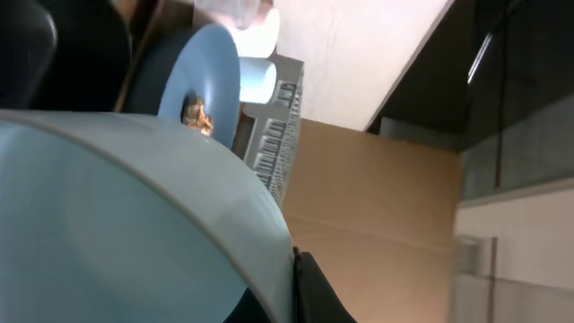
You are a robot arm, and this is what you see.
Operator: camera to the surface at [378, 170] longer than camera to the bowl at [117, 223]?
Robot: yes
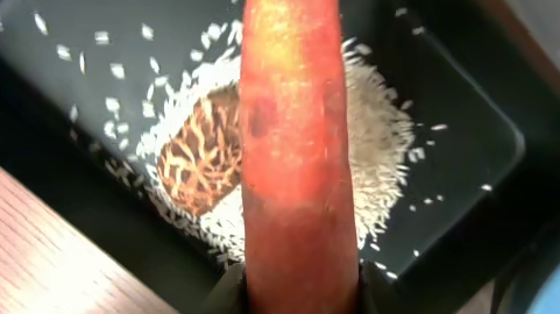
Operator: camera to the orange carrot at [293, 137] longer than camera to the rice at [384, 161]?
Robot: no
